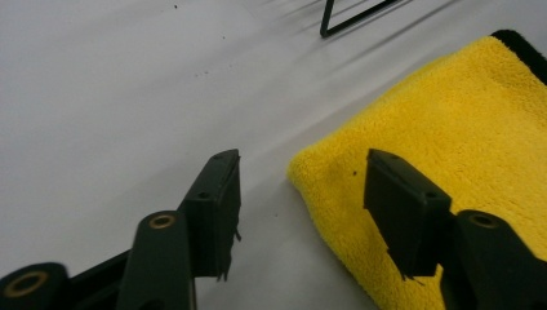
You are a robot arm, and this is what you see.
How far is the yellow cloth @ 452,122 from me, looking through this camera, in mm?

Depth: 138 millimeters.

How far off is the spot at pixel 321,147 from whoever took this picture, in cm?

Maybe 11.1 centimeters.

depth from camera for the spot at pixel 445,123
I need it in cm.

Maybe 13.8 centimeters.

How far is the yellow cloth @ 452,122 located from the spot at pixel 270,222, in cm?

Roughly 10.3 centimeters in a straight line.

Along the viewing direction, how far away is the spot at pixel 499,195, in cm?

The depth is 12.3 centimeters.

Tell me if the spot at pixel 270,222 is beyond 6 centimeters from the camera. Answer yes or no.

yes

